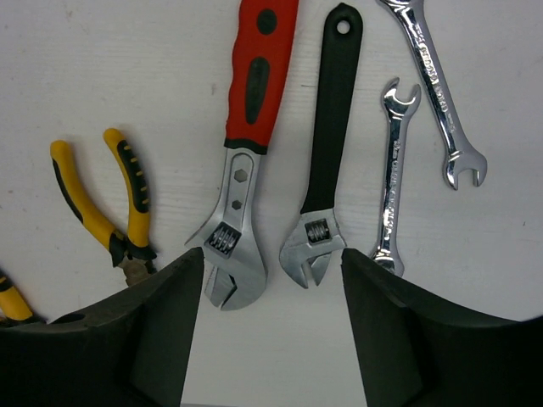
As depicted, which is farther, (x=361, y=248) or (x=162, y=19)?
(x=361, y=248)

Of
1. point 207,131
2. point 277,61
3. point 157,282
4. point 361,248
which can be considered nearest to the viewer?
point 157,282

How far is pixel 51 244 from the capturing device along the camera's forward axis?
0.829 ft

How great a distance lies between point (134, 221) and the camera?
233 mm

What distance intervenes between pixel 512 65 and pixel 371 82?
91mm

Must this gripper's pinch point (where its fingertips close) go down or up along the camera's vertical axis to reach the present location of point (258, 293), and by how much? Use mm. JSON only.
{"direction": "down", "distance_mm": 42}

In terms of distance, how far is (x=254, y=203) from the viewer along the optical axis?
0.240 meters

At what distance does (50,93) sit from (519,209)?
1.110ft

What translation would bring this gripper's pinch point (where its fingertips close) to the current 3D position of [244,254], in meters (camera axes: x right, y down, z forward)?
(-0.020, 0.012, 0.091)

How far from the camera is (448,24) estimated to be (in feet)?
0.680

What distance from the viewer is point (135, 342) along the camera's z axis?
0.077m

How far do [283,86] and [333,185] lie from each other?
73 millimetres

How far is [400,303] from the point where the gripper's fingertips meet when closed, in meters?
0.073

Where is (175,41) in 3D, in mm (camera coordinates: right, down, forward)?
(-65, -106, 213)

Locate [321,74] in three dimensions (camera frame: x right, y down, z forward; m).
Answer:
(0.030, -0.084, 0.212)

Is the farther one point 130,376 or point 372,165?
point 372,165

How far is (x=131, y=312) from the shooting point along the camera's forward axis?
79 mm

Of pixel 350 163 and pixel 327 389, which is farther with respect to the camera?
pixel 327 389

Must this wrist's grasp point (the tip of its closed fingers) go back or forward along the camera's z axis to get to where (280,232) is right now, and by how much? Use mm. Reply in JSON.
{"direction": "forward", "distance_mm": 98}

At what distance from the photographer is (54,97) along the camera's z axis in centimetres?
22.4

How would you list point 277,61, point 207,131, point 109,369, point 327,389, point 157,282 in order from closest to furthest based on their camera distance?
point 109,369 → point 157,282 → point 277,61 → point 207,131 → point 327,389

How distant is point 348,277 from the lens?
0.443ft

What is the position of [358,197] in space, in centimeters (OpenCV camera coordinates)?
(5.9, -0.6, 23.8)

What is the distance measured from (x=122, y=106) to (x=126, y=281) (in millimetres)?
126

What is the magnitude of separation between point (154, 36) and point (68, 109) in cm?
7.9

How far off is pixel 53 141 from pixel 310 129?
0.180 m

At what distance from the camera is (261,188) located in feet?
0.779
